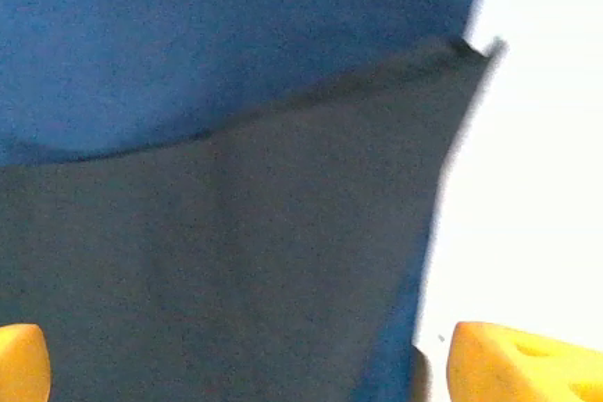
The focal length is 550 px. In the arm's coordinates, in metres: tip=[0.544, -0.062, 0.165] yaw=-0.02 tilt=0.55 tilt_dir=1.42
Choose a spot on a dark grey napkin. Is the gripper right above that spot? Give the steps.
Dark grey napkin: at (209, 280)
Going straight down, the gripper lands at: (222, 273)
Gap right in the picture ~ -0.005 m
Gap up in the picture ~ -0.002 m
Picture right, in the arm's axes = (cos(yaw), sin(yaw)) = (cos(-0.02), sin(-0.02)) = (1.000, -0.020)
Picture up, in the arm's axes = (-sin(yaw), cos(yaw)) = (0.020, 1.000)
Move = gap right * picture right + gap up * picture up = -0.005 * (1.000, -0.020) + (-0.002) * (0.020, 1.000) = (-0.005, -0.002) m
Target = tip + move = (0.544, -0.062) + (-0.005, -0.002) = (0.539, -0.064) m
Length of the move = sqrt((-0.005)**2 + (-0.002)**2) = 0.005 m
Lined up (within 0.02 m)? 0.005 < 0.02, so yes
